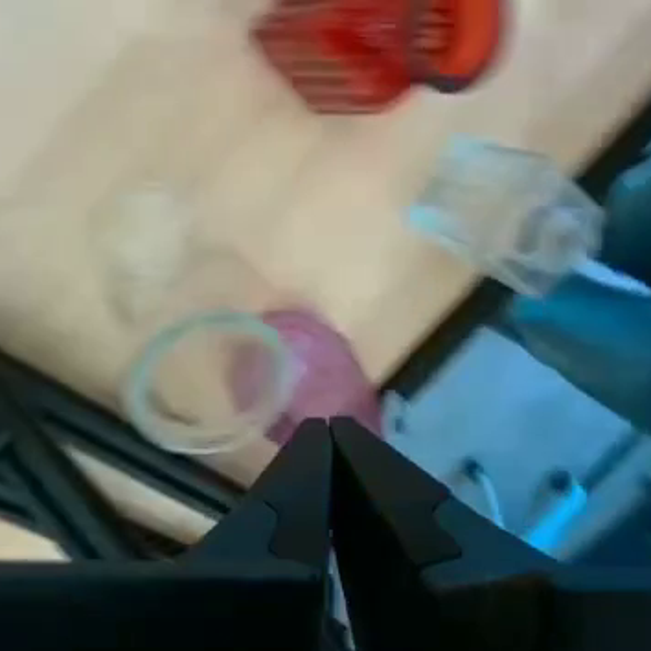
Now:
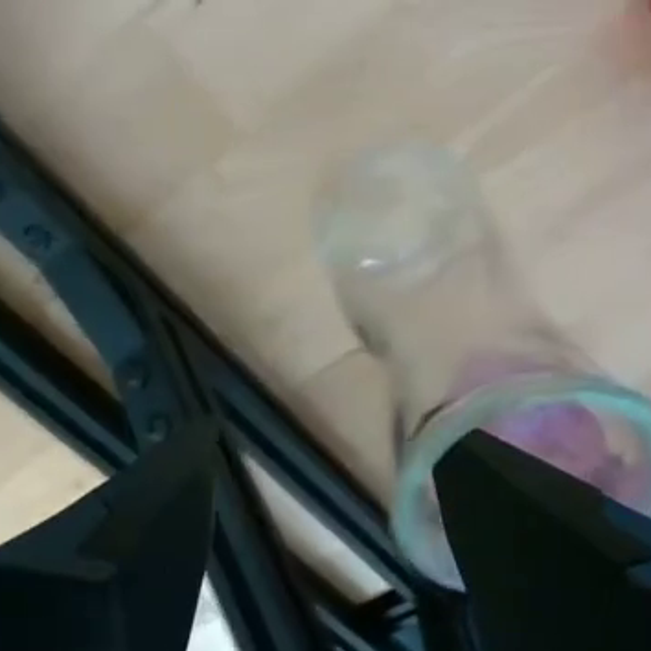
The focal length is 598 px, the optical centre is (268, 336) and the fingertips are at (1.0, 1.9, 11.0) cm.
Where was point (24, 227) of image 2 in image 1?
out of view
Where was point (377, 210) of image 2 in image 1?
[133, 236]
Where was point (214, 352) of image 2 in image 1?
[25, 373]
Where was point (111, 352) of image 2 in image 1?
out of view
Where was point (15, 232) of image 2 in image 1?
out of view
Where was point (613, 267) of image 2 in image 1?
[310, 241]
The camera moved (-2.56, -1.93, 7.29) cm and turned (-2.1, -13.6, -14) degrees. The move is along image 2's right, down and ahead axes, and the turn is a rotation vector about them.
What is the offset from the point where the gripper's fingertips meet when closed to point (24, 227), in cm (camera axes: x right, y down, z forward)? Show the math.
In image 1: out of view, so can't triangulate
Depth by eye ≈ 19.5 cm
Right of the camera = (x - centre x) * depth / focal length = (24 - 268) * 19.5 / 598 = -8.0 cm
Down from the camera = (y - centre y) * depth / focal length = (227 - 336) * 19.5 / 598 = -3.6 cm
From the fingertips = (right, down, depth) - fingertips = (-8.0, -3.6, 19.5) - (1.0, 1.9, 11.0) = (-9.0, -5.5, 8.5) cm
Between the fingers? no
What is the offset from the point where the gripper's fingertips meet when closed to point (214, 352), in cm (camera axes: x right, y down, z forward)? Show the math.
In image 1: (25, 373)
Lens distortion: small
With the camera's turn undone = (25, 373) rotated by (2.1, 13.6, 14) degrees = (178, 310)
Shift in y = 310 - 352 = -42 px
Pixels from centre = 310 - 336 = -26 px
Depth = (focal length * move down - pixels from centre * move ahead) / shift = (598 * (-1.93) - (-26) * 7.29) / (-42) = (-1154.14 - (-189.54)) / (-42) = -964.6 / (-42) = 23.0 cm
Right of the camera = (x - centre x) * depth / focal length = (214 - 268) * 23.0 / 598 = -2.1 cm
Down from the camera = (y - centre y) * depth / focal length = (352 - 336) * 23.0 / 598 = 0.6 cm
From the fingertips = (right, down, depth) - fingertips = (-2.1, 0.6, 23.0) - (1.0, 1.9, 11.0) = (-3.1, -1.3, 12.0) cm
Between the fingers? no
